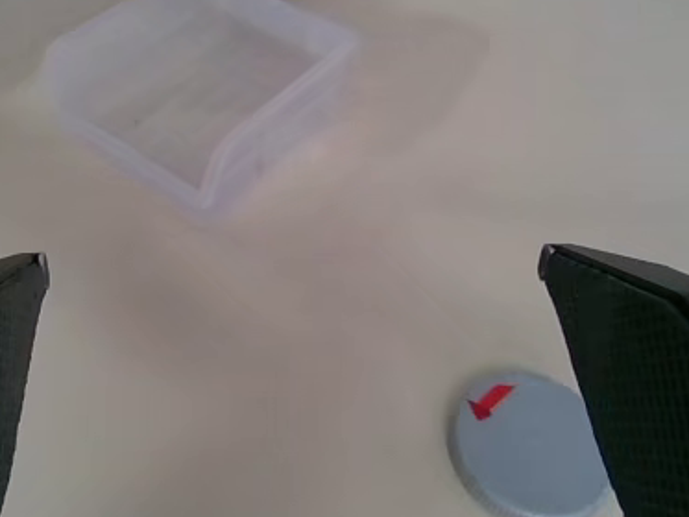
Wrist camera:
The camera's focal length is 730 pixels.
- depth from camera for pixel (270, 21)
[cm]
- 39.2 cm
- Check: pixel (298, 124) nearer than 66 cm to camera?
- yep
- For the log: distance between pixel (307, 148) and pixel (418, 486), in cm?
- 16.6 cm
- How far is pixel (505, 403) from me, looking through this camera, in cm?
- 25.2 cm
